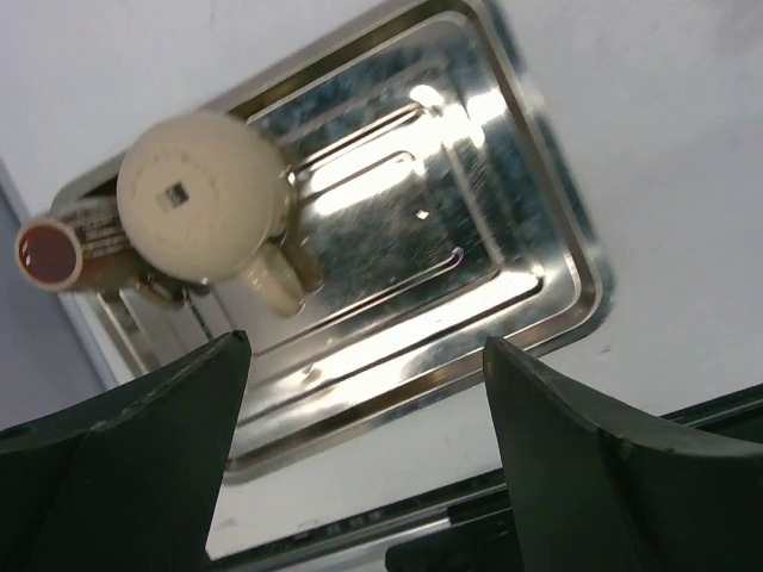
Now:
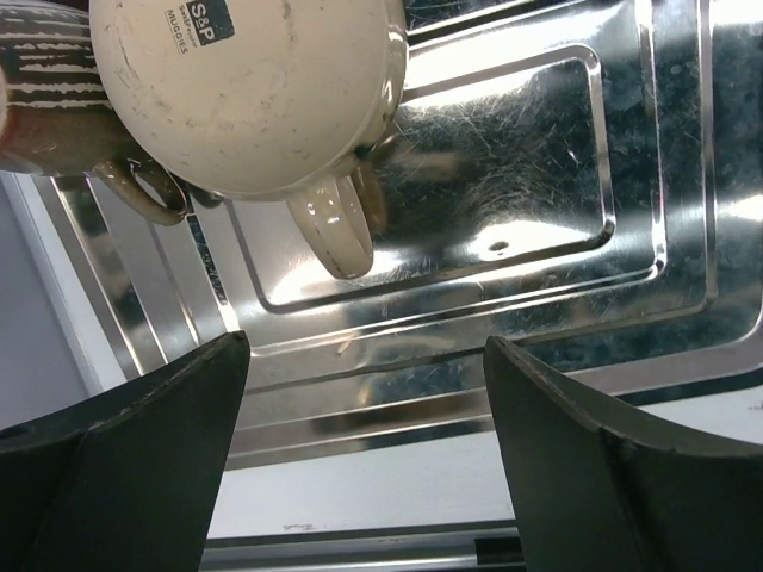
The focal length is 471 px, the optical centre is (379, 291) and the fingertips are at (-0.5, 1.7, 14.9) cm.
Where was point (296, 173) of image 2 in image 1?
[237, 259]
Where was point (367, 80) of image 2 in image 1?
[263, 204]
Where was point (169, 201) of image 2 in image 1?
[174, 295]
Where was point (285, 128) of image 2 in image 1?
[224, 237]
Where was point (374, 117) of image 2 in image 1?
[274, 220]
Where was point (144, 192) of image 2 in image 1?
[158, 293]
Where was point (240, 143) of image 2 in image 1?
[202, 250]
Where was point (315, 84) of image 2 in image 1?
[234, 213]
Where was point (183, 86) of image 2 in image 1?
[167, 228]
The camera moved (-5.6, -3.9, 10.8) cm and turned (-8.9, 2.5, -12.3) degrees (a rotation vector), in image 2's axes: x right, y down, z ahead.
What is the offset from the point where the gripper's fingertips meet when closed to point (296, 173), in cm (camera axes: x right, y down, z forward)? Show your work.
Match in image 1: (237, 259)
Lens distortion: small
With the camera's turn undone = (237, 259) rotated by (8.9, -2.5, 12.3) degrees = (229, 150)
Disparity in x = 229 − 296 = -67 px
Pixels from centre = 229 − 379 = -150 px
Depth = (focal length × move right − pixels from centre × move ahead) ÷ disparity = (471 × (-5.6) − (-150) × 10.8) ÷ (-67) = (-2637.6 − (-1620)) ÷ (-67) = -1017.6 ÷ (-67) = 15.2 cm
Right of the camera = (x − centre x) × depth ÷ focal length = (296 − 379) × 15.2 ÷ 471 = -2.7 cm
Down from the camera = (y − centre y) × depth ÷ focal length = (173 − 291) × 15.2 ÷ 471 = -3.8 cm
Offset = (right, down, depth) − fingertips = (-2.7, -3.8, 15.2) − (-0.5, 1.7, 14.9) = (-2.2, -5.5, 0.3) cm
Is that point where the fingertips would close? no
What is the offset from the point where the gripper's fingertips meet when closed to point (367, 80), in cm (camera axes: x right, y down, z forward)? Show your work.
Match in image 1: (263, 204)
Lens distortion: small
With the camera's turn undone = (263, 204) rotated by (8.9, -2.5, 12.3) degrees = (266, 98)
Disparity in x = 266 − 367 = -101 px
Pixels from centre = 266 − 379 = -113 px
Depth = (focal length × move right − pixels from centre × move ahead) ÷ disparity = (471 × (-5.6) − (-113) × 10.8) ÷ (-101) = (-2637.6 − (-1220.4)) ÷ (-101) = -1417.2 ÷ (-101) = 14.0 cm
Right of the camera = (x − centre x) × depth ÷ focal length = (367 − 379) × 14.0 ÷ 471 = -0.4 cm
Down from the camera = (y − centre y) × depth ÷ focal length = (80 − 291) × 14.0 ÷ 471 = -6.3 cm
Offset = (right, down, depth) − fingertips = (-0.4, -6.3, 14.0) − (-0.5, 1.7, 14.9) = (0.1, -8.0, -0.9) cm
Is that point where the fingertips would close? no
